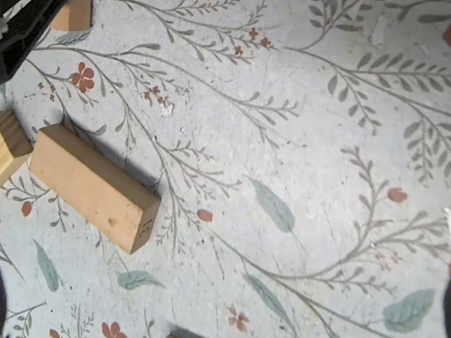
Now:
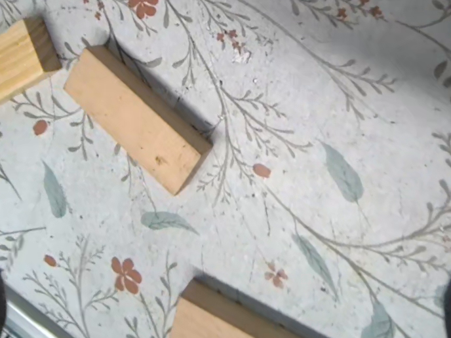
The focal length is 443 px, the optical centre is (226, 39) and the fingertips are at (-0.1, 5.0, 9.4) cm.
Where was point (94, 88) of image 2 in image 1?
[52, 164]
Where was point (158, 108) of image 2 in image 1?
[105, 173]
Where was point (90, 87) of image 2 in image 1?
[49, 164]
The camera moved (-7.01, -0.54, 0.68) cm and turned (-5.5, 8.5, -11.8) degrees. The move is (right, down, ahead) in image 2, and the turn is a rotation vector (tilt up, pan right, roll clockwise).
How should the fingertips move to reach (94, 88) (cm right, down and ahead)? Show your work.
Same point in image 1: (52, 164)
Lens distortion: small
Without the rotation = (52, 164) rotated by (5.5, -8.5, 11.8) degrees = (-44, 80)
Parallax in x = -44 - 94 = -138 px
Pixels from centre = -44 - 226 = -270 px
Depth = (focal length * move right - pixels from centre * move ahead) / parallax = (443 * (-7.01) - (-270) * 0.68) / (-138) = (-3105.43 - (-183.6)) / (-138) = -2921.83 / (-138) = 21.2 cm
Right of the camera = (x - centre x) * depth / focal length = (94 - 226) * 21.2 / 443 = -6.3 cm
Down from the camera = (y - centre y) * depth / focal length = (88 - 39) * 21.2 / 443 = 2.3 cm
Offset = (right, down, depth) - fingertips = (-6.3, 2.3, 21.2) - (-0.1, 5.0, 9.4) = (-6.2, -2.7, 11.8) cm
Between the fingers? no
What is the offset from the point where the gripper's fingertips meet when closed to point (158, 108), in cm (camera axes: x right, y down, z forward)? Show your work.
Same point in image 1: (105, 173)
Lens distortion: small
Without the rotation = (105, 173) rotated by (5.5, -8.5, 11.8) degrees = (13, 99)
Parallax in x = 13 - 158 = -145 px
Pixels from centre = 13 - 226 = -213 px
Depth = (focal length * move right - pixels from centre * move ahead) / parallax = (443 * (-7.01) - (-213) * 0.68) / (-145) = (-3105.43 - (-144.84)) / (-145) = -2960.59 / (-145) = 20.4 cm
Right of the camera ~ -3.1 cm
Down from the camera ~ 3.0 cm
Offset = (right, down, depth) - fingertips = (-3.1, 3.0, 20.4) - (-0.1, 5.0, 9.4) = (-3.0, -2.0, 11.0) cm
Between the fingers? no
